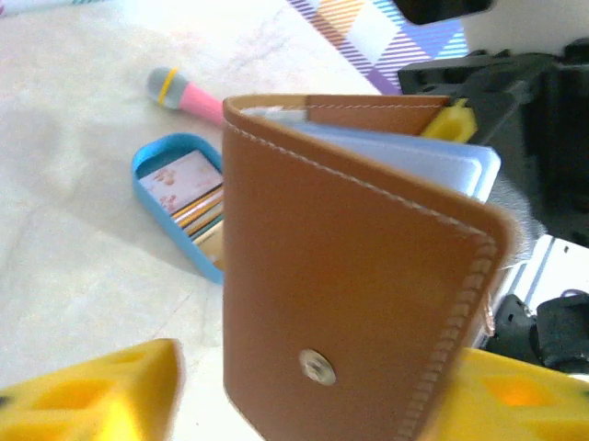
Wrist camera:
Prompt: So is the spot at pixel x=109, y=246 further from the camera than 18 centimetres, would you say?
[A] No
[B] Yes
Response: [B]

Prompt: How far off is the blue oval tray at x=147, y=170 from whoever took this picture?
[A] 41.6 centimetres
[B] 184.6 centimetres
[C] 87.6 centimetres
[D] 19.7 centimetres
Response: [A]

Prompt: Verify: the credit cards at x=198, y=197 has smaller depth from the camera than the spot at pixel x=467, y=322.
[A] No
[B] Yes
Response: [A]

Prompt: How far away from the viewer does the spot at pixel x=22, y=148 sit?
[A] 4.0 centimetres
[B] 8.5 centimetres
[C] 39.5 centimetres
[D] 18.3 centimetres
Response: [C]

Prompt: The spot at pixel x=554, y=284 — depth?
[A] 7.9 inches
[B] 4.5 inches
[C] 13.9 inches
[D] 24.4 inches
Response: [D]

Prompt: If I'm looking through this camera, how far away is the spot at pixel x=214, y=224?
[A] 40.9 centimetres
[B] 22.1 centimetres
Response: [A]

